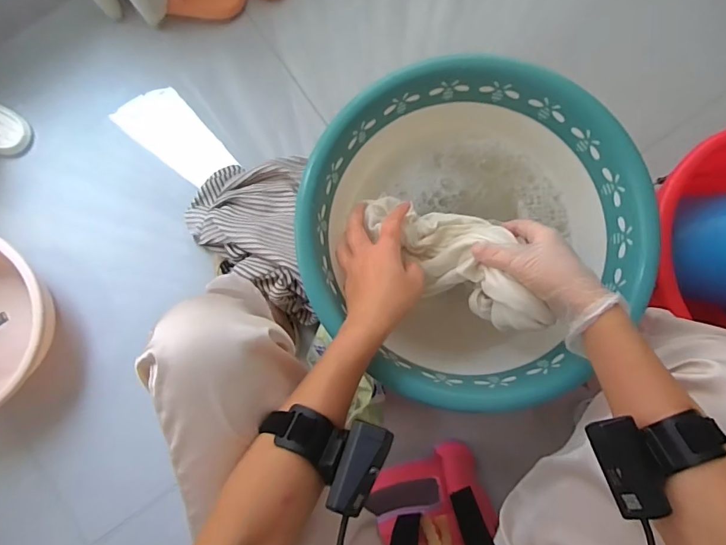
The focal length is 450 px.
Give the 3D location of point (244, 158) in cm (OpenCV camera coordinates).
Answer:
(-42.0, -40.5, 158.9)

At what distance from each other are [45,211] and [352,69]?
109.5 cm

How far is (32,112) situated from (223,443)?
39.11 inches

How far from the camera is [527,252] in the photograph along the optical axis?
1.371 feet

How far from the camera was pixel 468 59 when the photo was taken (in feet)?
1.568

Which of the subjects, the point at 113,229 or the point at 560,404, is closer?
the point at 560,404

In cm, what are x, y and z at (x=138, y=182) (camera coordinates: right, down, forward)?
(-63.5, -25.4, 127.6)

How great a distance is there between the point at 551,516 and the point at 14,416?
2.946ft

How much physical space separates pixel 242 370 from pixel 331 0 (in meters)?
1.306

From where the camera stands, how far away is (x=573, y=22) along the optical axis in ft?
6.687

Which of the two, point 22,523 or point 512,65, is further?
point 22,523

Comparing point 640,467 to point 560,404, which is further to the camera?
point 560,404

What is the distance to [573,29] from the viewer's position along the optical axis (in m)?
2.068

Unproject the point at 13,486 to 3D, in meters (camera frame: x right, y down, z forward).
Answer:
(-0.688, 0.422, 0.893)

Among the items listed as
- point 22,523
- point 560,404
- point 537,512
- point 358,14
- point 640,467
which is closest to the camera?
point 640,467

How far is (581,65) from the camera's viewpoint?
2169 millimetres

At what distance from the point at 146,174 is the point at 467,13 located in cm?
137.8

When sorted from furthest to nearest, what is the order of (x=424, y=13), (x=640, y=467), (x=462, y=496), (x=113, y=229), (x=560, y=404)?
1. (x=424, y=13)
2. (x=113, y=229)
3. (x=560, y=404)
4. (x=462, y=496)
5. (x=640, y=467)

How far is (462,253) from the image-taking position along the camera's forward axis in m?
0.478

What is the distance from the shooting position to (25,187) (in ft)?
3.153

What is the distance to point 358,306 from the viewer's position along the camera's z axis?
429 mm

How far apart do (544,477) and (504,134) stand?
40.8cm

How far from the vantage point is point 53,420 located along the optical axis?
2.891 ft
